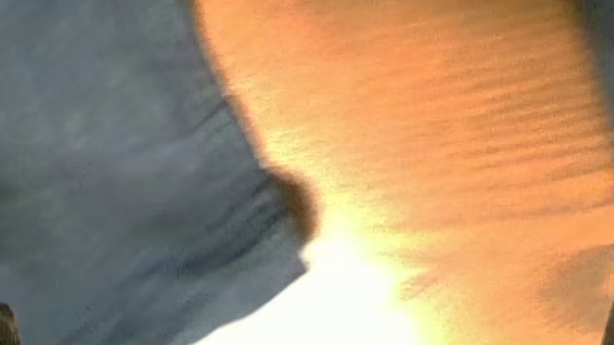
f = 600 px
[INFO] pixel <41, 267> depth (from camera): 254mm
[INFO] pixel <594, 294>–pixel <127, 230> distance: 196mm
[INFO] lens-to-pixel <189, 229> distance: 250mm
[INFO] measured depth of pixel <326, 260>: 250mm
[INFO] range pixel <41, 267> to pixel <196, 72>: 107mm
[INFO] pixel <127, 230> distance from lens: 251mm
[INFO] depth of pixel <196, 72>: 239mm
